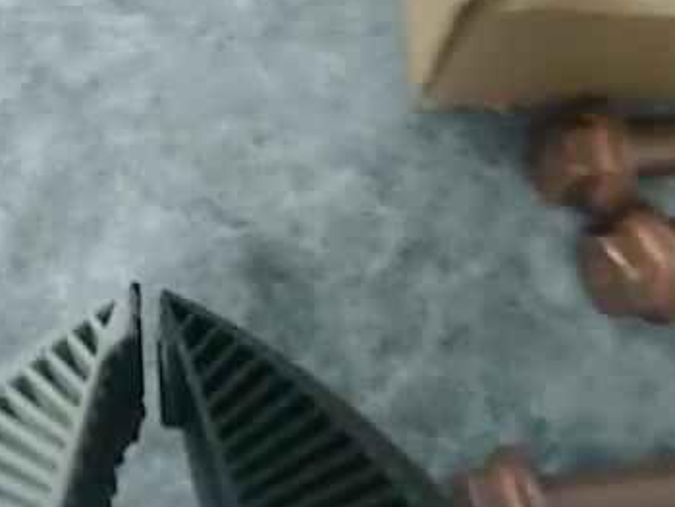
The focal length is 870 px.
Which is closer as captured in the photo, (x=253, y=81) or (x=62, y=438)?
(x=62, y=438)

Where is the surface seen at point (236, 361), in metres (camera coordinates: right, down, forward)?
(-0.013, 0.014, 0.114)

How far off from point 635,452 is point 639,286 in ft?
0.096

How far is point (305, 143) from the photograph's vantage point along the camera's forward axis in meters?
0.158

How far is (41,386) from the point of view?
100 mm

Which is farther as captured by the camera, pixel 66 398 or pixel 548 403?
pixel 548 403

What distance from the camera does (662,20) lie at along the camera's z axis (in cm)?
12.3

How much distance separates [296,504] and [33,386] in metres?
0.035

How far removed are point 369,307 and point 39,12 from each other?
8.3 cm

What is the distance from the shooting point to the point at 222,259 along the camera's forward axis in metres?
0.154

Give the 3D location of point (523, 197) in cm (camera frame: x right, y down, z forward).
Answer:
(3.3, -1.0, 15.9)

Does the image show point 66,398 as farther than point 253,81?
No

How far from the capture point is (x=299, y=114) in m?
0.159

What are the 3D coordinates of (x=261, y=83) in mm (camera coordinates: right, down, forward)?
(-14, -31, 159)

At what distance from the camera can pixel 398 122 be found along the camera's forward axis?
0.525ft

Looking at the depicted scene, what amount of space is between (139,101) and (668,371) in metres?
0.104

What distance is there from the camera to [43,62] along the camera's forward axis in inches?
6.17

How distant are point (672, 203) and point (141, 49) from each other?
9.9cm

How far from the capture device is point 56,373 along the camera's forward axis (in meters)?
0.104

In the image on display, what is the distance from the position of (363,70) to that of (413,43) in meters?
0.012

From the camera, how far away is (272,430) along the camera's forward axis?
10.2 cm
